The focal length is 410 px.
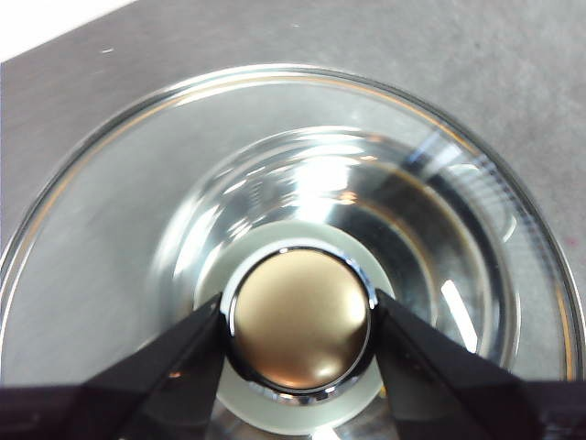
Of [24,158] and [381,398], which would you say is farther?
[24,158]

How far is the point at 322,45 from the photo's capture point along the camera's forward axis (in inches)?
20.36

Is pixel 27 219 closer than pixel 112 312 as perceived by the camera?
Yes

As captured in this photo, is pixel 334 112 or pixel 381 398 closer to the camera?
pixel 381 398

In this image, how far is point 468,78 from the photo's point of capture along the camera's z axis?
51.3cm

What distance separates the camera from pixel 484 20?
1.791ft

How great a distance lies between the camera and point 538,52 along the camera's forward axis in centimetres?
53.3

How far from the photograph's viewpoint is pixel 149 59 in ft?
1.627

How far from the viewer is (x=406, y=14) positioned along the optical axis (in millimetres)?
542

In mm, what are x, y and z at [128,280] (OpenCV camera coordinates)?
(-168, 58, 410)

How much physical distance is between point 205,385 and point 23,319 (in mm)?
379

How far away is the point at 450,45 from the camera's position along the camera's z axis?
20.82 inches

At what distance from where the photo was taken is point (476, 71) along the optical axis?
51.8 centimetres

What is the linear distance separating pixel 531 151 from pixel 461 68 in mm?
133

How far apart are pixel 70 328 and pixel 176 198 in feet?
0.518

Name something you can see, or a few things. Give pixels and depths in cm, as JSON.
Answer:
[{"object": "knob", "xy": [301, 319], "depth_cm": 10.8}]

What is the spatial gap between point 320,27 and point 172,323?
0.465 meters

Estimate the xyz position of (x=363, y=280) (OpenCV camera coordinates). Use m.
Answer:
(0.017, 0.016, 0.112)
